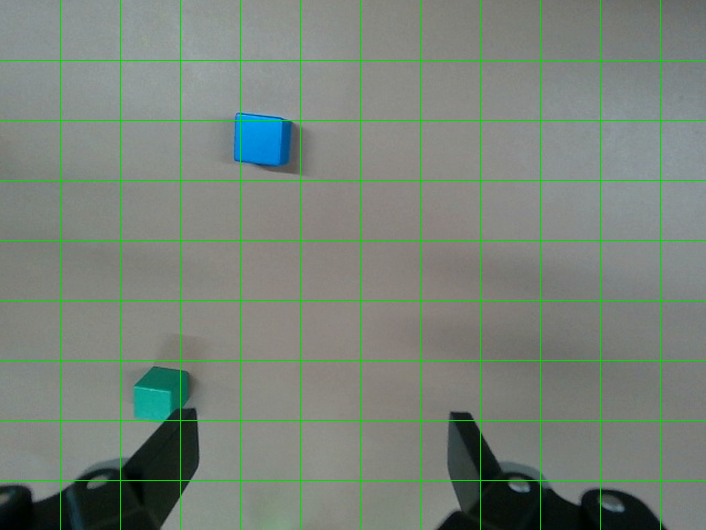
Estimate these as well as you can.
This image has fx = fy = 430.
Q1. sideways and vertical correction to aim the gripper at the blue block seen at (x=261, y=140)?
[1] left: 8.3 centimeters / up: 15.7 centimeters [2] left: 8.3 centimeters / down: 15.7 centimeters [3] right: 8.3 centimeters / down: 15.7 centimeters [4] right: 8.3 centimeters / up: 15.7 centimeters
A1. 1

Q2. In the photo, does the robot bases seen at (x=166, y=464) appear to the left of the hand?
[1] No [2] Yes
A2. 2

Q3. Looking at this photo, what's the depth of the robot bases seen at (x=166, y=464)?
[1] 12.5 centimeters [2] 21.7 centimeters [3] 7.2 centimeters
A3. 1

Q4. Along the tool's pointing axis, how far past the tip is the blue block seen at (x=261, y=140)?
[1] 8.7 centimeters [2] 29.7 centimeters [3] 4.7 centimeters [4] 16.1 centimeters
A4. 2

